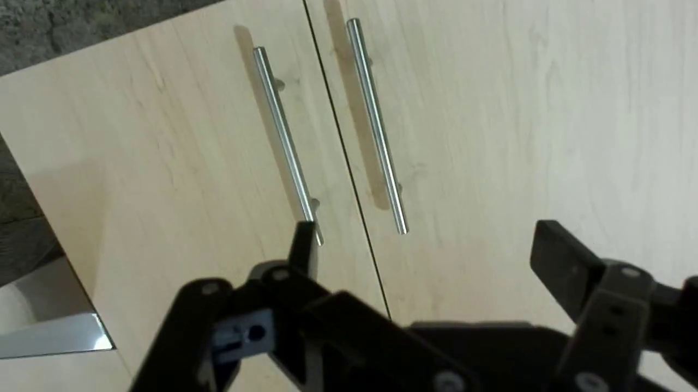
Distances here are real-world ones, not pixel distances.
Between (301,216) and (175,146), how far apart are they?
0.518 ft

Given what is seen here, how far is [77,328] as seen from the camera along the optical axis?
56.6 centimetres

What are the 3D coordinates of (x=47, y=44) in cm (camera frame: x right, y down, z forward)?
(-62.1, -31.2, 81.7)

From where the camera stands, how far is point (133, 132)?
444 millimetres

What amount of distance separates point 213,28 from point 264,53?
6.8 centimetres

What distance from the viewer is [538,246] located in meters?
0.157

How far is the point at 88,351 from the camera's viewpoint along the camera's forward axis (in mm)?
584

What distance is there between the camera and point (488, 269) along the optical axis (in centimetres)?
42.5

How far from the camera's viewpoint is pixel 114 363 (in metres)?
0.586

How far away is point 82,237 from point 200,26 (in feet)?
1.034

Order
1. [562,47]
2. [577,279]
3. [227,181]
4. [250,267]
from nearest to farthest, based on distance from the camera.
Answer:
[577,279] < [562,47] < [227,181] < [250,267]

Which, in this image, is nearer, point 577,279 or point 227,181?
point 577,279

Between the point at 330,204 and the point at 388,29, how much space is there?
0.183 meters

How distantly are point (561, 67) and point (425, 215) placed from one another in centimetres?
18.3

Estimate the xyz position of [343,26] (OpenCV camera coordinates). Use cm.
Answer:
(-0.8, -15.7, 36.8)

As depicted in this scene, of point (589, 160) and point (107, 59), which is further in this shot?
point (107, 59)

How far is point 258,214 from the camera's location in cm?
45.2

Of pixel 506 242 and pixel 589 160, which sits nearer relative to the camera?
pixel 589 160

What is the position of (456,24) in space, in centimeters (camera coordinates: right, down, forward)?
(9.1, -15.1, 34.9)

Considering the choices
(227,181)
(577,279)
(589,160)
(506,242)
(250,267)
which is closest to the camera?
(577,279)

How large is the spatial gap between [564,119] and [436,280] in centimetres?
20.6

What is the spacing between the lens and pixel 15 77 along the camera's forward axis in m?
0.451

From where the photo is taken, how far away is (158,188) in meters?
0.462
